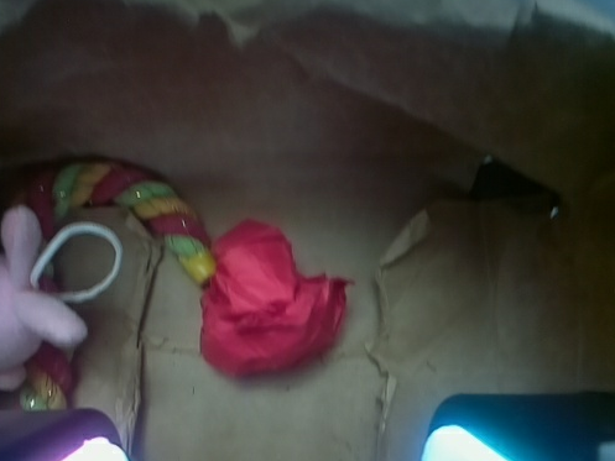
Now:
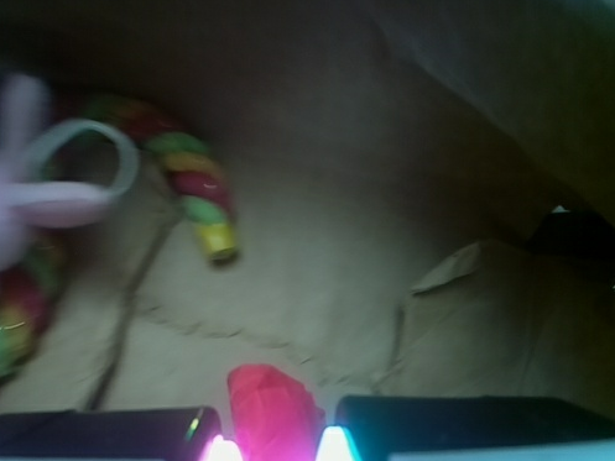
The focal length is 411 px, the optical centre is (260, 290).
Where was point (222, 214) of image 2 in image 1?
[199, 245]
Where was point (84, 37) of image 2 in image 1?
[35, 124]
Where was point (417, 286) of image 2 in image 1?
[384, 259]
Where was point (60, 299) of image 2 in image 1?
[80, 356]
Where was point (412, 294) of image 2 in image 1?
[381, 268]
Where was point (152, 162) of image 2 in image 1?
[129, 214]
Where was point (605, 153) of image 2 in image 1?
[506, 125]
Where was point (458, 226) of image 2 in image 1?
[406, 197]
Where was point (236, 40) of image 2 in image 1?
[172, 94]
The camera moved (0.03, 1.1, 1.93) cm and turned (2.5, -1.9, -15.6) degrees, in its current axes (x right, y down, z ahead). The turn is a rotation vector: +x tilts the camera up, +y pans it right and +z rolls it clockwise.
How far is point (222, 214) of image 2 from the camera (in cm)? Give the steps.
Match in image 1: (199, 245)
Lens distortion: small
Without the rotation = (199, 245) rotated by (-2.5, 1.9, 15.6) degrees = (225, 250)
Parallax in y = 250 - 214 = 36 px
Pixels from centre = 250 - 290 = -40 px
Depth = (focal length * move down - pixels from centre * move ahead) / parallax = (411 * 1.1 - (-40) * 1.93) / 36 = (452.1 - (-77.2)) / 36 = 529.3 / 36 = 14.7 cm
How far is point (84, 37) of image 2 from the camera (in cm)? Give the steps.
Match in image 1: (35, 124)
Lens distortion: too large to triangulate
Depth by eye: about 13.2 cm
